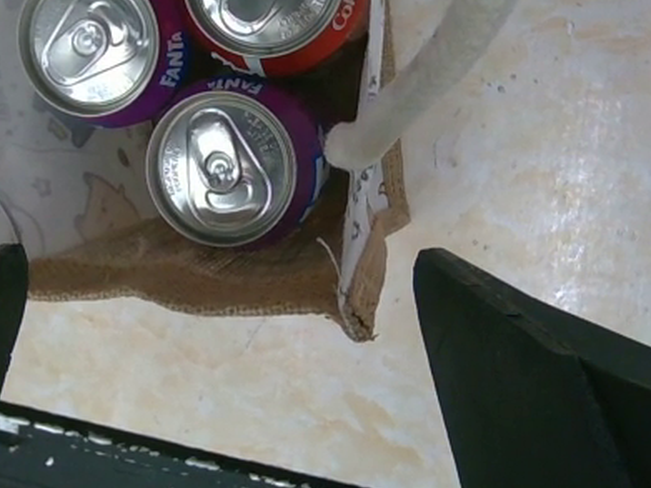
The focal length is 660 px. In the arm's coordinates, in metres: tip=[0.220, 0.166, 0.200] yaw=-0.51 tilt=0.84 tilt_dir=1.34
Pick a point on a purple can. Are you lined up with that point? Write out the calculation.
Purple can: pixel (107, 55)
Going straight down, the gripper lands at: (288, 214)
Offset right in the image ≈ -0.065 m
Offset up in the image ≈ 0.053 m
Image right, in the arm's axes = (cos(yaw), sin(yaw)) = (cos(-0.51), sin(-0.51)) = (0.873, -0.488)
Image up, in the arm's axes = (-sin(yaw), cos(yaw)) = (0.488, 0.873)
Move = offset right * image right + offset up * image up = -0.065 * (0.873, -0.488) + 0.053 * (0.488, 0.873) = (-0.031, 0.078) m
New position = tip + move = (0.220, 0.166) + (-0.031, 0.078) = (0.189, 0.244) m
Distance to move = sqrt((-0.031)^2 + 0.078^2) = 0.084 m
Lined up (within 0.02 m)? 0.084 >= 0.02, so no
